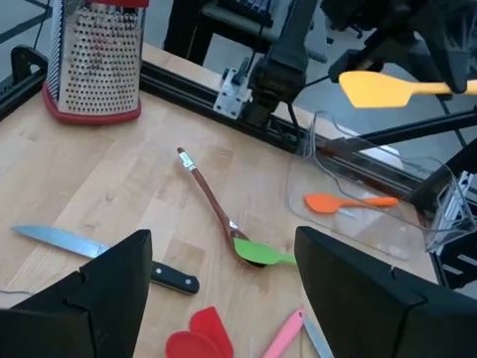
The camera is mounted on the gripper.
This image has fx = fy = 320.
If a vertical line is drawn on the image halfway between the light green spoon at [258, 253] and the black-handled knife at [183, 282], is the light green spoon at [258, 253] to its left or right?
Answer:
Right.
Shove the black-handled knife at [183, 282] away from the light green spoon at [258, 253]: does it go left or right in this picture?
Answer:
Left.
